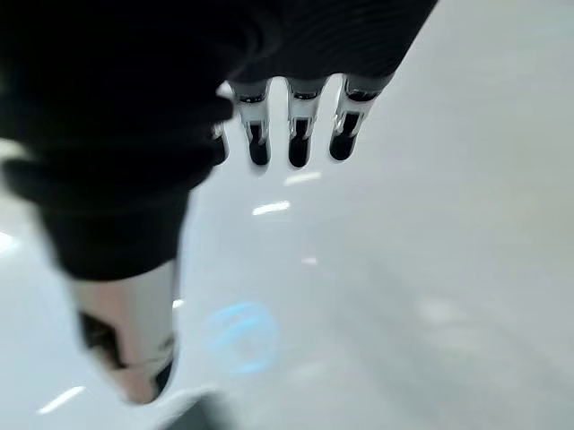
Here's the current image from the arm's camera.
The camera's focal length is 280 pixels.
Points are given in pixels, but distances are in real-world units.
(1) What is the Euclidean distance between pixel 386,58 and pixel 302,69?
Solution: 2.5 cm
(2) Measure pixel 368,53 to pixel 135,369, straight line.
Solution: 11.6 cm
(3) How far is pixel 139,314 away from pixel 383,54?
Solution: 10.0 cm
(4) Along the viewing direction, how far away is pixel 368,53?
Solution: 8.1 cm
(5) Give me the range from the camera to pixel 135,369.
Solution: 8.7 cm
